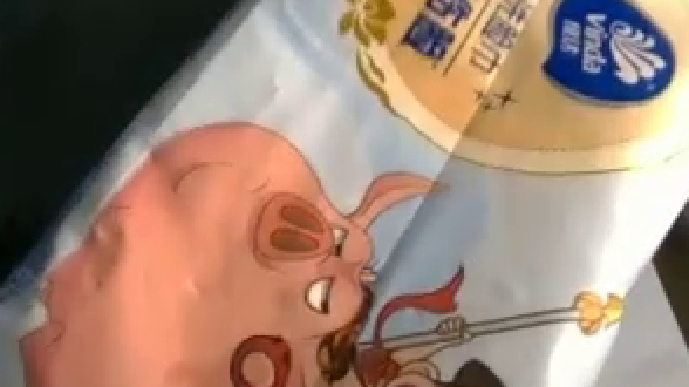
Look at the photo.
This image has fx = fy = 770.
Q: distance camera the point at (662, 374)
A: 0.209 meters.
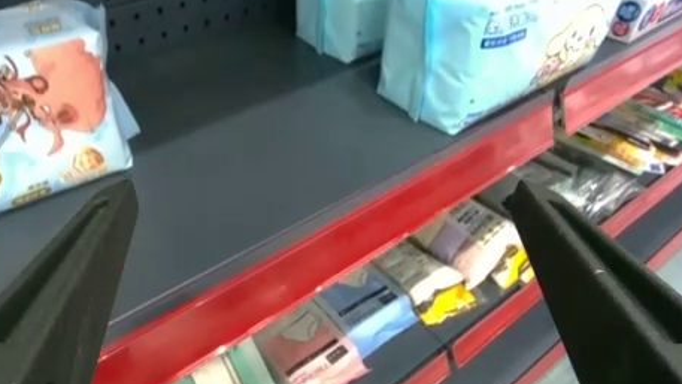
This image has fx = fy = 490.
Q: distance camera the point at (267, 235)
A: 0.305 meters.
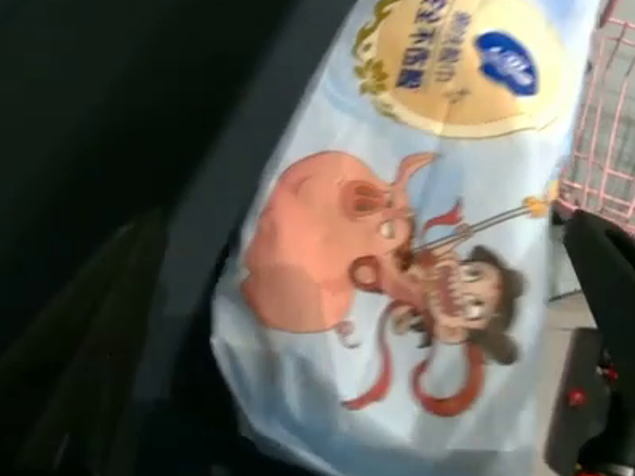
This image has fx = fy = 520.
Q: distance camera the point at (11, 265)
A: 0.250 meters.
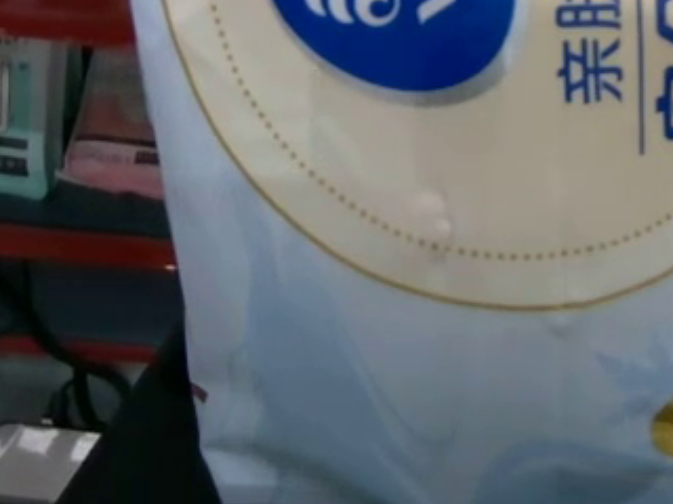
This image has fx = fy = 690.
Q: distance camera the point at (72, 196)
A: 0.766 meters.
